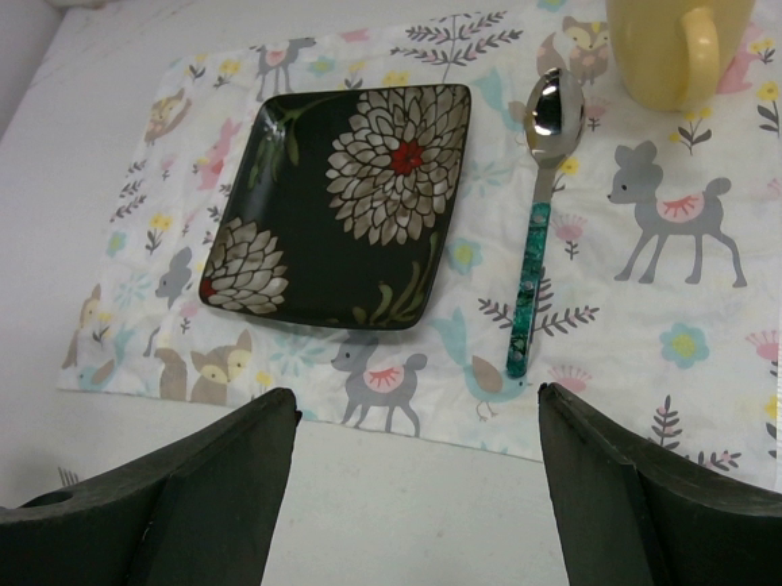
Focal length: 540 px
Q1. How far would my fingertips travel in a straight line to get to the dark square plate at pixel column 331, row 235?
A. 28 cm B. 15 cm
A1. A

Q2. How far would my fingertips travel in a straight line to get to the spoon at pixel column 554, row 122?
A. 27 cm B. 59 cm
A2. A

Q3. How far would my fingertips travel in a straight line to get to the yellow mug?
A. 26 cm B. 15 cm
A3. A

